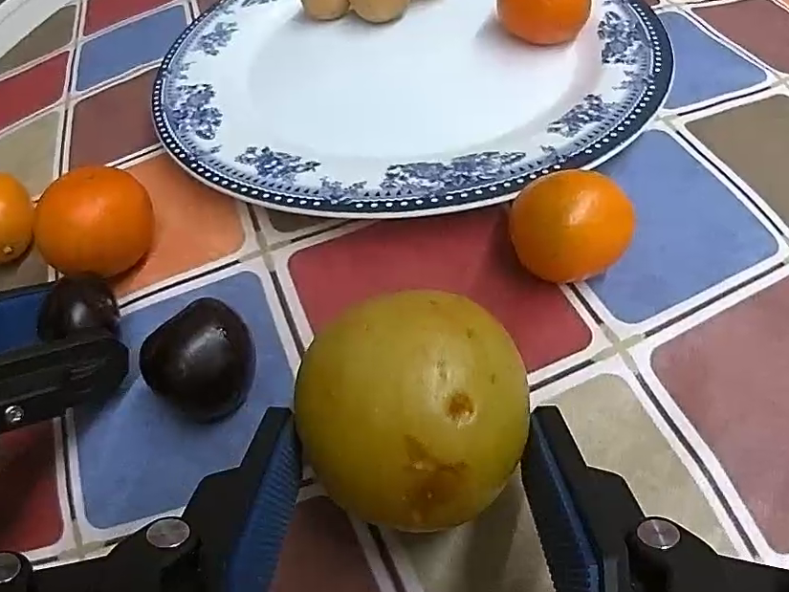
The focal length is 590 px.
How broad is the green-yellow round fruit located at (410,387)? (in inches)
2 inches
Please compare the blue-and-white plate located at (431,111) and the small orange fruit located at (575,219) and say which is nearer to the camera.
the small orange fruit
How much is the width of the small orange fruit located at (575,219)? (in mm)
34 millimeters
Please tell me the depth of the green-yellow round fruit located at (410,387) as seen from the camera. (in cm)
10 centimeters
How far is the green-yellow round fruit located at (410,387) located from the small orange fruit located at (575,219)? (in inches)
3 inches
